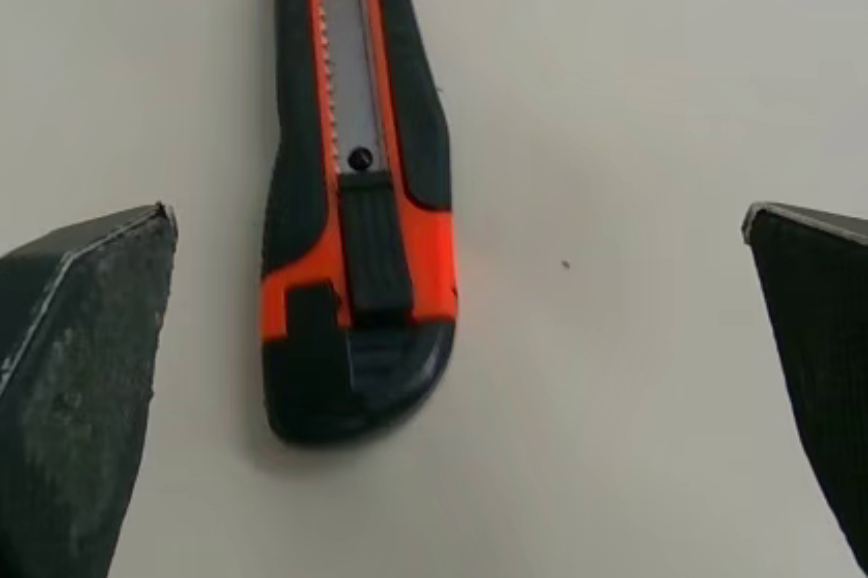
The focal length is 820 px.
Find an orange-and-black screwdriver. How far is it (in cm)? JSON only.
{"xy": [359, 286], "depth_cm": 16.5}
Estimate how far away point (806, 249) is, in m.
0.09
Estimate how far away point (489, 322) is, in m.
0.17
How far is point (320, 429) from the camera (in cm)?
15.5
